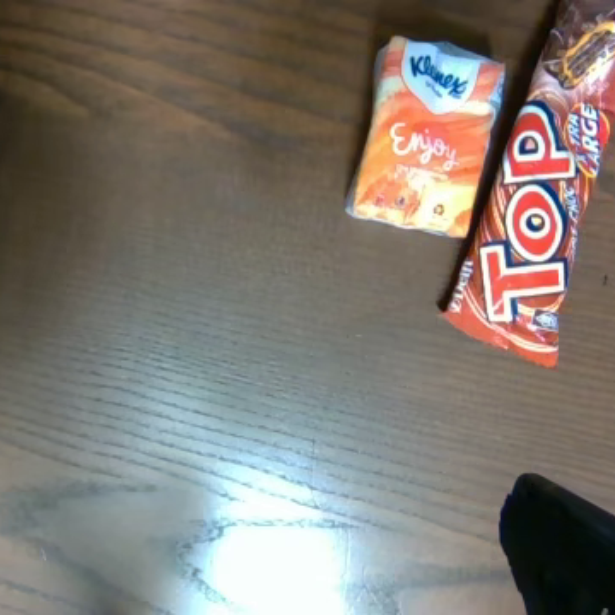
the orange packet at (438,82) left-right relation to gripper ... Right.
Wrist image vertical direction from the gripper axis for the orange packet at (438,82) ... Up.
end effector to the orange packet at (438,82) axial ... 7 inches.
